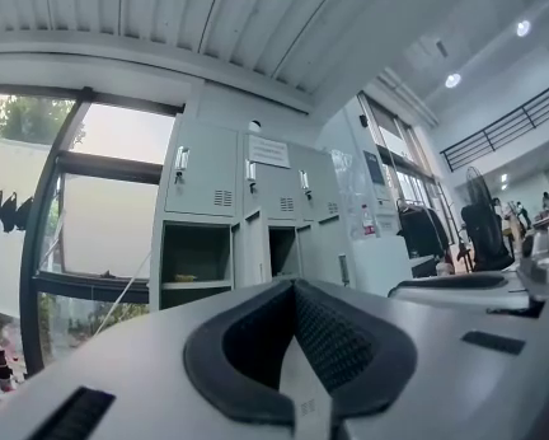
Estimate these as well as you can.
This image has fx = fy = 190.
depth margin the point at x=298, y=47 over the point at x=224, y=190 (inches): 19.7
